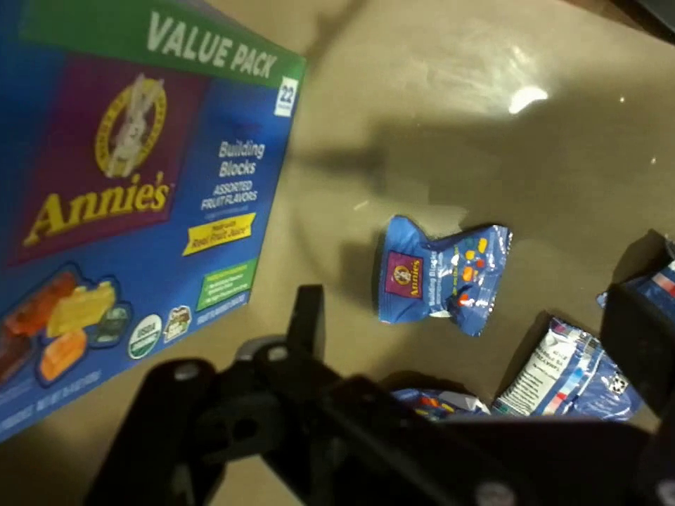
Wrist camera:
Q1. Of the two, the spot at pixel (22, 281) and the spot at pixel (607, 185), which one is farther back?
(A) the spot at pixel (22, 281)
(B) the spot at pixel (607, 185)
A1. (B) the spot at pixel (607, 185)

Q2. checking depth order, the spot at pixel (357, 405) or the spot at pixel (389, 255) nearer the camera?
(A) the spot at pixel (389, 255)
(B) the spot at pixel (357, 405)
A2. (B) the spot at pixel (357, 405)

Q3. How far away does the spot at pixel (35, 380) sit from the point where this was shot?
(A) 202 millimetres
(B) 444 millimetres
(C) 974 millimetres
(D) 2136 millimetres
A3. (A) 202 millimetres

Q4. Between the spot at pixel (607, 185) and the spot at pixel (389, 255), how far is it?
(A) 73 millimetres
(B) 132 millimetres
(C) 240 millimetres
A4. (B) 132 millimetres

Q5. How far off is the spot at pixel (171, 391) from whoever took this picture?
(A) 42 millimetres
(B) 104 millimetres
(C) 66 millimetres
A5. (B) 104 millimetres

